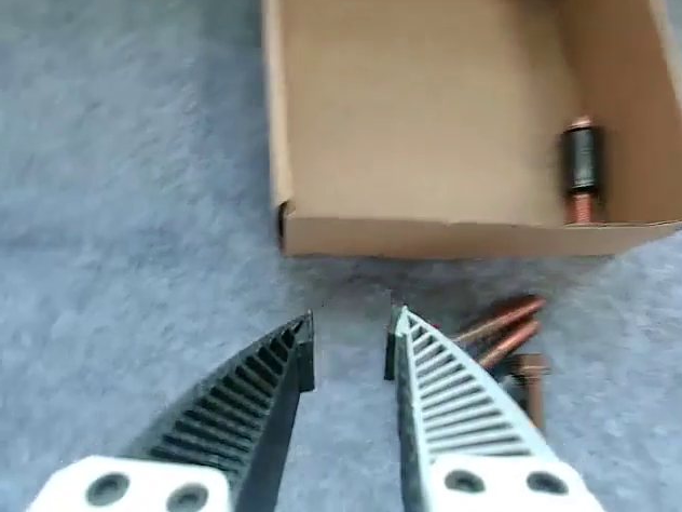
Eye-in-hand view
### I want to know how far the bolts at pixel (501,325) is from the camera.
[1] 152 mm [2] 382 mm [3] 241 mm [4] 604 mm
[3] 241 mm

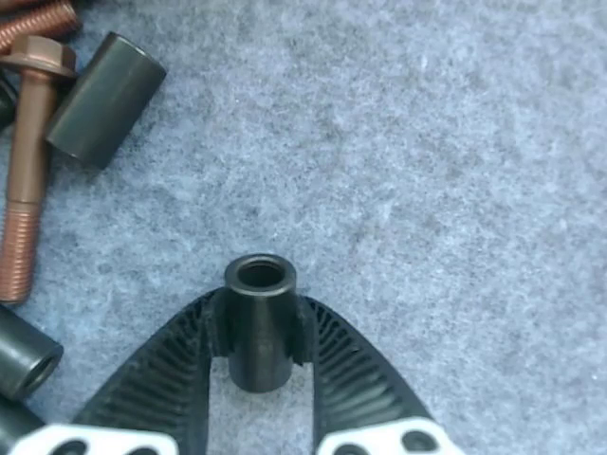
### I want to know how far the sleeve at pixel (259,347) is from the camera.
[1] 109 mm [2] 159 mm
[1] 109 mm

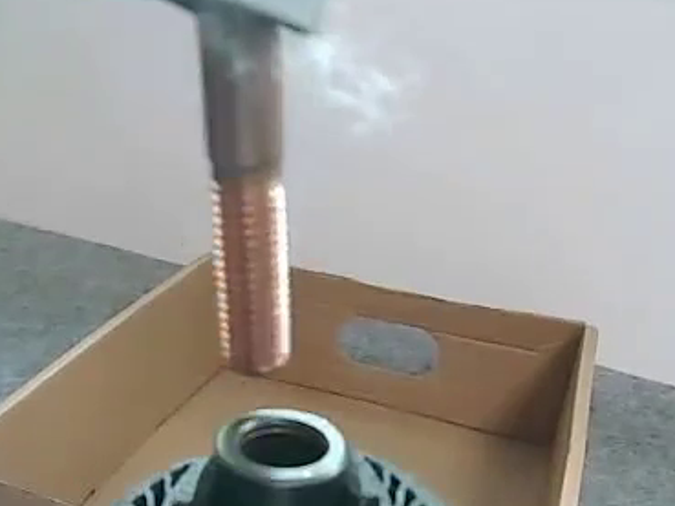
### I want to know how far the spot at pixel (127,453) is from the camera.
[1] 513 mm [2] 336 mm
[2] 336 mm

